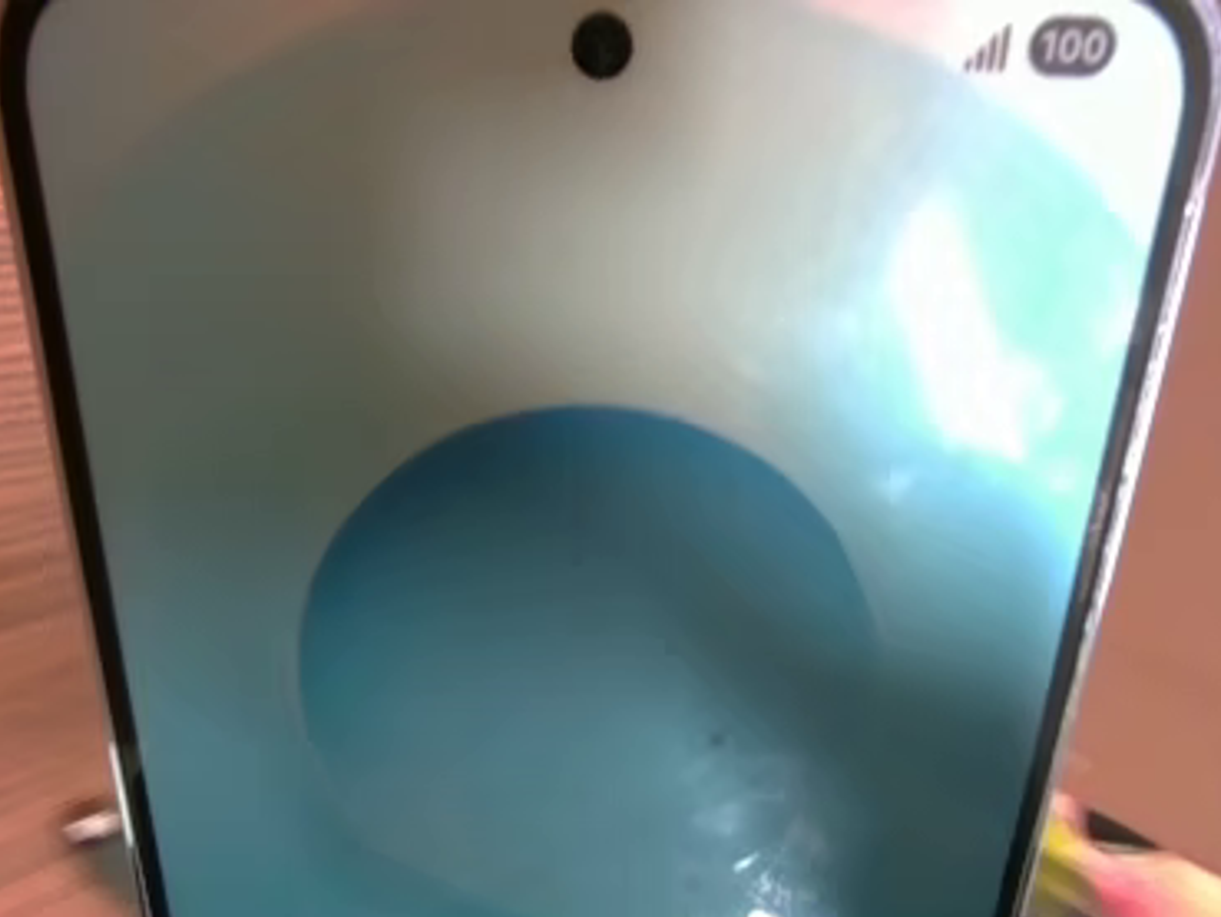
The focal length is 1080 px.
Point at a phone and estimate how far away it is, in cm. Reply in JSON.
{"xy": [607, 326], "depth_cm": 7.2}
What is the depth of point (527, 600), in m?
0.079
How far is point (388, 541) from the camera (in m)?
0.078
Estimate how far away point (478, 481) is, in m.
0.076
